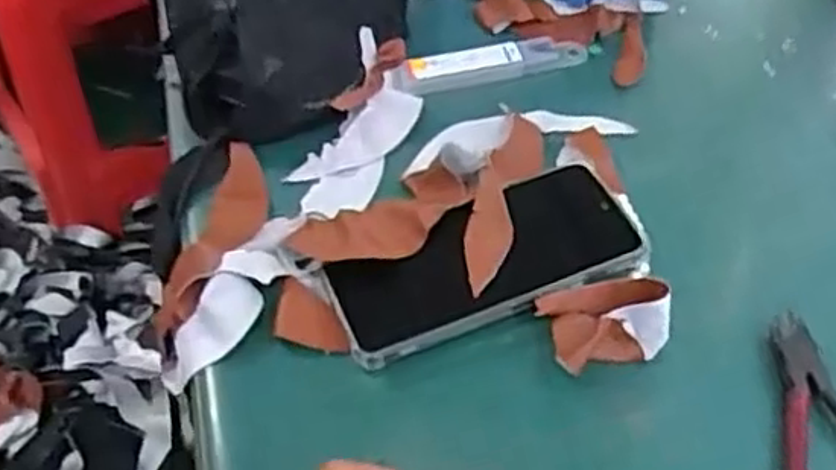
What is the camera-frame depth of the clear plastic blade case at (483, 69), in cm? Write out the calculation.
Edge pixels: (400, 81), (582, 46)
Real size across the line of sight: about 11.8 cm
Apparent size = sqrt((582 - 400)^2 + (81 - 46)^2) = 185 px
Focal length: about 910 px
Distance from the camera = focal length * real size / apparent size = 910 * 11.8 / 185 = 58.0 cm
